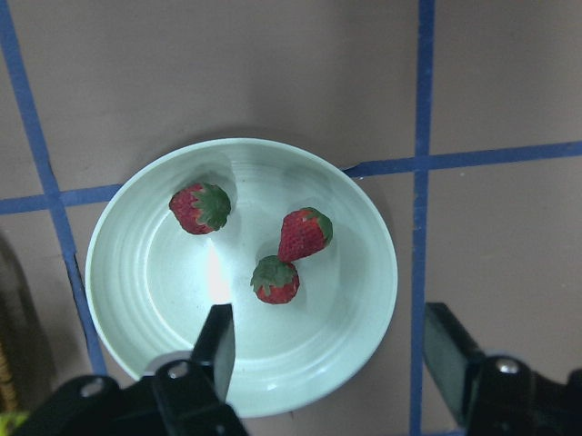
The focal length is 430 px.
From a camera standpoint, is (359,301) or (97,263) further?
(359,301)

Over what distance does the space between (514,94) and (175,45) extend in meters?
0.211

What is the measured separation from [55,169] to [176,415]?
234 millimetres

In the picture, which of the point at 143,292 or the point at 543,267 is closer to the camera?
the point at 143,292

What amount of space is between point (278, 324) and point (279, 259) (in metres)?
0.060

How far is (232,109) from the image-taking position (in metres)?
0.261

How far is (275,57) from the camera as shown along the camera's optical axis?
0.831 feet

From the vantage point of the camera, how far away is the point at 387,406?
1.129ft

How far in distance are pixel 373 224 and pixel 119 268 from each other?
16.5 centimetres

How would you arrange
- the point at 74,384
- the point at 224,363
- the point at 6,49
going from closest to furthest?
the point at 74,384
the point at 224,363
the point at 6,49

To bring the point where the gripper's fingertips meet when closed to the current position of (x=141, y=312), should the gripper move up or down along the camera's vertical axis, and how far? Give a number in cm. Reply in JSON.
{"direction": "down", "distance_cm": 2.6}

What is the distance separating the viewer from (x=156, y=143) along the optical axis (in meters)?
0.265

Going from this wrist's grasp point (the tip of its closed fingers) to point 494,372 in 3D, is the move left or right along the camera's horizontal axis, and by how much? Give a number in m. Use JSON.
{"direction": "right", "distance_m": 0.036}

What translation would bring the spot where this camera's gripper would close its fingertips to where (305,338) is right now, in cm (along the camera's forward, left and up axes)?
(15.0, 0.7, -5.0)

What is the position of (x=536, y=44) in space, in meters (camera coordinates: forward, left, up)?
(0.261, -0.147, 0.106)

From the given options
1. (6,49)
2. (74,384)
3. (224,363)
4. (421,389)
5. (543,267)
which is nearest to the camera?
(74,384)

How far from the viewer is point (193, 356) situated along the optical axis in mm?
112

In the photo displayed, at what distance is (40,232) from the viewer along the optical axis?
0.910 ft

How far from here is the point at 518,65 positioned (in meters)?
0.265

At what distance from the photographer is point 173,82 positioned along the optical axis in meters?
0.254

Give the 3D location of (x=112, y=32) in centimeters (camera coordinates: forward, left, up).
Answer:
(24.3, 10.6, 10.6)

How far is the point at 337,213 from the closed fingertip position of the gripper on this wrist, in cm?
12.3

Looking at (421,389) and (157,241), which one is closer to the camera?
(157,241)

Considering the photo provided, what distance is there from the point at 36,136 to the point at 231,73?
125 millimetres

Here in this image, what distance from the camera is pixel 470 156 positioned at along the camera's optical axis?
11.08 inches

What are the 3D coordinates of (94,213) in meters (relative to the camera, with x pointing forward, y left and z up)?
(0.276, 0.132, 0.002)

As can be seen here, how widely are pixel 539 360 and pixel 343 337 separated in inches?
6.60
